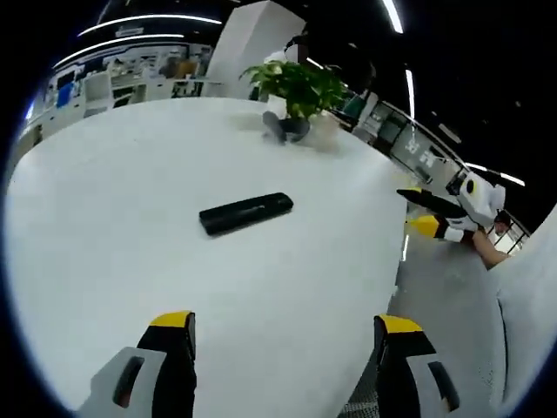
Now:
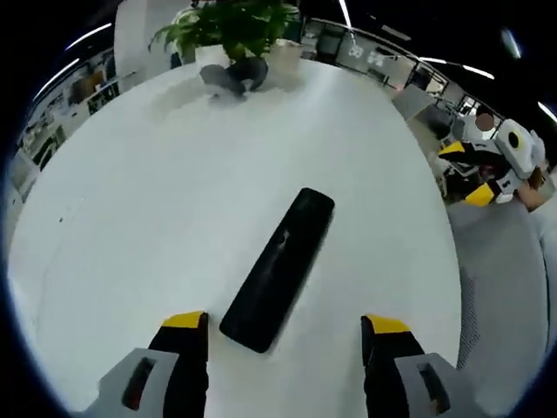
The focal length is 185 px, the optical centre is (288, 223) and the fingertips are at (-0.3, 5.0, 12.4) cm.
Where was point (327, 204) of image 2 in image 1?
[288, 203]
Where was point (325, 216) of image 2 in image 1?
[285, 209]
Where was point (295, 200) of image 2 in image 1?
[273, 194]
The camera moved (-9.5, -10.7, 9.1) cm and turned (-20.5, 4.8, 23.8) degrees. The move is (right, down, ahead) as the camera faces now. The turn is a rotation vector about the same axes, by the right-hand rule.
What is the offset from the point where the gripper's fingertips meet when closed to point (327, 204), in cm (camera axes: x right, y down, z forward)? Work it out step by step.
Match in image 1: (288, 203)
Lens distortion: small
With the camera's turn undone = (288, 203) rotated by (20.5, -4.8, -23.8) degrees = (248, 137)
Parallax in x = 248 - 327 = -79 px
Pixels from centre = 248 - 288 = -40 px
Depth = (focal length * move right - pixels from centre * move ahead) / parallax = (185 * (-9.5) - (-40) * 9.1) / (-79) = (-1757.5 - (-364)) / (-79) = -1393.5 / (-79) = 17.6 cm
Right of the camera ~ 3.9 cm
Down from the camera ~ -1.9 cm
From the fingertips = (right, down, depth) - fingertips = (3.9, -1.9, 17.6) - (-0.3, 5.0, 12.4) = (4.2, -6.9, 5.2) cm
Between the fingers? no
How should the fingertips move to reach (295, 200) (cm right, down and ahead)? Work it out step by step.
Match in image 1: (273, 194)
Lens distortion: small
With the camera's turn undone = (273, 194) rotated by (20.5, -4.8, -23.8) degrees = (228, 134)
Parallax in x = 228 - 295 = -67 px
Pixels from centre = 228 - 288 = -60 px
Depth = (focal length * move right - pixels from centre * move ahead) / parallax = (185 * (-9.5) - (-60) * 9.1) / (-67) = (-1757.5 - (-546)) / (-67) = -1211.5 / (-67) = 18.1 cm
Right of the camera = (x - centre x) * depth / focal length = (295 - 288) * 18.1 / 185 = 0.7 cm
Down from the camera = (y - centre y) * depth / focal length = (200 - 223) * 18.1 / 185 = -2.3 cm
From the fingertips = (right, down, depth) - fingertips = (0.7, -2.3, 18.1) - (-0.3, 5.0, 12.4) = (1.0, -7.3, 5.7) cm
Between the fingers? no
